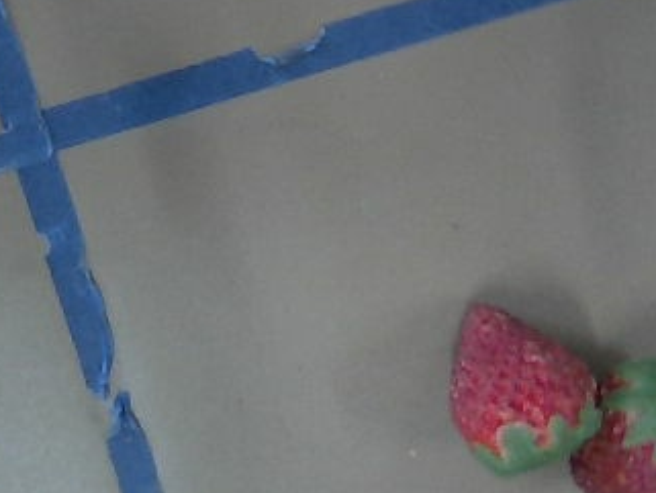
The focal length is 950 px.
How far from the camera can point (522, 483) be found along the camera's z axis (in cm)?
24.4

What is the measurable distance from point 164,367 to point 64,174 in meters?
0.05

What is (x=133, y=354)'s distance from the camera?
0.22 m

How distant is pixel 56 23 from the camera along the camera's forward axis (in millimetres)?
201

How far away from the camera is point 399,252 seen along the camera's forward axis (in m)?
0.23

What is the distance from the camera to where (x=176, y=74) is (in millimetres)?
207

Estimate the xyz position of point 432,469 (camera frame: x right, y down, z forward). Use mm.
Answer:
(25, 54, 239)

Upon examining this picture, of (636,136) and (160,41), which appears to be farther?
(636,136)

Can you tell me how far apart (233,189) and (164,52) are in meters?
0.04

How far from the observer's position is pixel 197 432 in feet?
0.75

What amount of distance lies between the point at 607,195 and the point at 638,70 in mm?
29

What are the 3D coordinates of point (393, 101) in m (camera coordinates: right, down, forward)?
(0.015, -0.033, 0.216)

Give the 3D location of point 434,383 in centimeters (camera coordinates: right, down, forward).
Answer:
(2.5, 3.3, 23.4)

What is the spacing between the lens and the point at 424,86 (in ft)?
0.71

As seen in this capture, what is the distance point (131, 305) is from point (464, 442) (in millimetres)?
88

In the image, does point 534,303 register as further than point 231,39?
Yes

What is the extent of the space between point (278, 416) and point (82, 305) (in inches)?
2.11

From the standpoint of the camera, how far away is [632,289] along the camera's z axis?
0.24 m

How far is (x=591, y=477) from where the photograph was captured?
228 mm

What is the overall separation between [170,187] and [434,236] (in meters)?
0.06

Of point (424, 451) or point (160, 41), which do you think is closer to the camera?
point (160, 41)
